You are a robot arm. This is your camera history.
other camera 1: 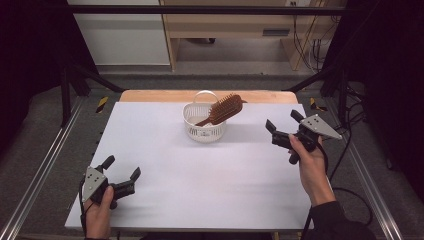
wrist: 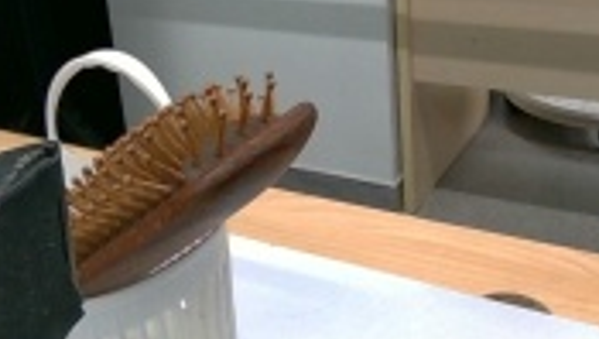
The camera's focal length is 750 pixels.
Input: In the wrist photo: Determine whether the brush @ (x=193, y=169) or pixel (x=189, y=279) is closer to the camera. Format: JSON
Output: {"answer": "brush @ (x=193, y=169)"}
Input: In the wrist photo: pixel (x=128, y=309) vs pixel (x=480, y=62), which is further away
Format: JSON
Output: {"answer": "pixel (x=480, y=62)"}
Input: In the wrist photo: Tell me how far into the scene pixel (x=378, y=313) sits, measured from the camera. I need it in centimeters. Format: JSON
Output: {"answer_cm": 40.2}
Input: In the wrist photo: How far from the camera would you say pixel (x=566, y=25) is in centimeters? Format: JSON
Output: {"answer_cm": 133.6}
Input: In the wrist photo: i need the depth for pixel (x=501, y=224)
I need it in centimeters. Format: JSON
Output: {"answer_cm": 160.8}
